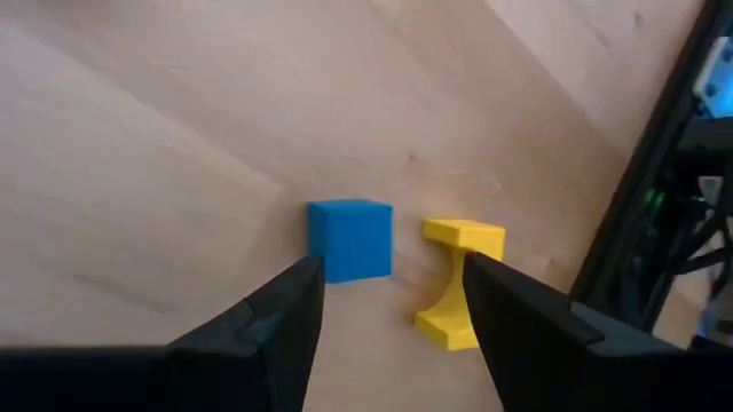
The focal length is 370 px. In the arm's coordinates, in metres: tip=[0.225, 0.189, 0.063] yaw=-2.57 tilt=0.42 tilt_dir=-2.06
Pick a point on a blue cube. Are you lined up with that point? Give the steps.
Blue cube: at (349, 223)
Spot straight below the gripper: (350, 235)
Error right in the image ≈ 0.000 m
Error up in the image ≈ 0.005 m
Image right, in the arm's axes = (cos(yaw), sin(yaw)) = (cos(-2.57), sin(-2.57)) = (-0.841, -0.541)
Image up, in the arm's axes = (-sin(yaw), cos(yaw)) = (0.541, -0.841)
Move = error right × image right + error up × image up = 0.000 × (-0.841, -0.541) + 0.005 × (0.541, -0.841) = (0.003, -0.004) m
New position = tip + move = (0.225, 0.189) + (0.003, -0.004) = (0.228, 0.185) m
Length of the move = √(0.003² + (-0.004)²) = 0.005 m
Lined up (within 0.02 m)? 0.005 < 0.02, so yes
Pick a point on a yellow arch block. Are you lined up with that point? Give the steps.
Yellow arch block: at (464, 235)
Spot straight below the gripper: (350, 235)
Error right in the image ≈ 0.059 m
Error up in the image ≈ -0.006 m
Image right, in the arm's axes = (cos(yaw), sin(yaw)) = (cos(-2.57), sin(-2.57)) = (-0.841, -0.541)
Image up, in the arm's axes = (-sin(yaw), cos(yaw)) = (0.541, -0.841)
Move = error right × image right + error up × image up = 0.059 × (-0.841, -0.541) + (-0.006) × (0.541, -0.841) = (-0.053, -0.027) m
New position = tip + move = (0.225, 0.189) + (-0.053, -0.027) = (0.172, 0.162) m
Length of the move = √((-0.053)² + (-0.027)²) = 0.059 m
Lined up (within 0.02 m)? 0.059 ≥ 0.02, so no
